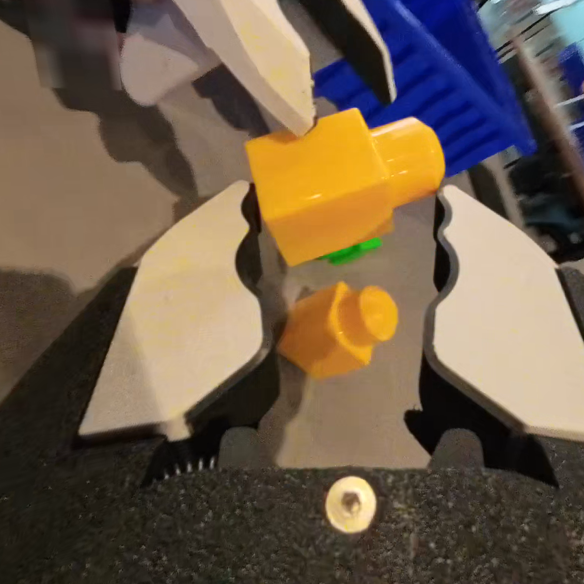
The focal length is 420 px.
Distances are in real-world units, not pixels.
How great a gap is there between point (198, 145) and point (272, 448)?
0.161m

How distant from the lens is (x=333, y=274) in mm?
274

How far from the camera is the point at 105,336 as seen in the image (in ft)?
0.269

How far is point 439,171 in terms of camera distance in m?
0.121

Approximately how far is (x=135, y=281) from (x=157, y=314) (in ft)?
0.039

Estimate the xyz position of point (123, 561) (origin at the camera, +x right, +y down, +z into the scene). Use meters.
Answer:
(-0.017, 0.027, 0.053)

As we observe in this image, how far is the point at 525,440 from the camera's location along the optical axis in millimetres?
61

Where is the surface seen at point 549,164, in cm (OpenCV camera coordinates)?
(113.5, -56.0, 161.5)

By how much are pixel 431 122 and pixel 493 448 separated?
372 millimetres

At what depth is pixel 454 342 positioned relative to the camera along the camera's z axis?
2.86 inches

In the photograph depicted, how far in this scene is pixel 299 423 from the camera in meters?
0.223

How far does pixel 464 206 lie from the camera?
103mm

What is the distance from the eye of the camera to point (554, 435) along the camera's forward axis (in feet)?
0.195

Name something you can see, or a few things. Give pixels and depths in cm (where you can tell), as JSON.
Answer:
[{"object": "orange one-stud block", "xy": [322, 189], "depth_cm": 11.4}, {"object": "held block", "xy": [338, 328], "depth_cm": 20.4}, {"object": "green block", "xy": [349, 253]}]
